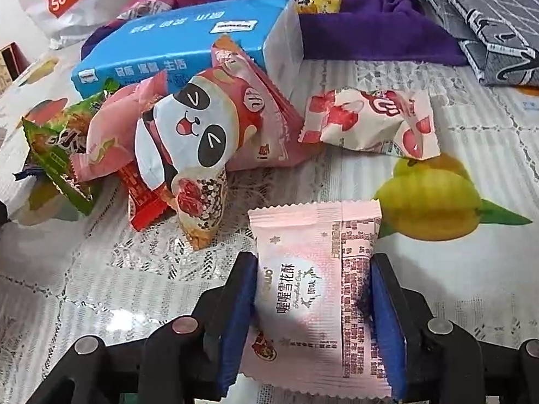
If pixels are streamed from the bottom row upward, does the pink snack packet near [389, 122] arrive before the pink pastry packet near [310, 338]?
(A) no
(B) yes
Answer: (A)
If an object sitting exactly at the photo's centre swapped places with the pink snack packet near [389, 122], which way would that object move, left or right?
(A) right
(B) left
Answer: (A)
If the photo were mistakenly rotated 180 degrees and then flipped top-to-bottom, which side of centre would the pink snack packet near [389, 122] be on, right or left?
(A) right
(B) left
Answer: (B)
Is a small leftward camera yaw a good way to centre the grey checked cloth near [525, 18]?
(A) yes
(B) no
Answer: (B)
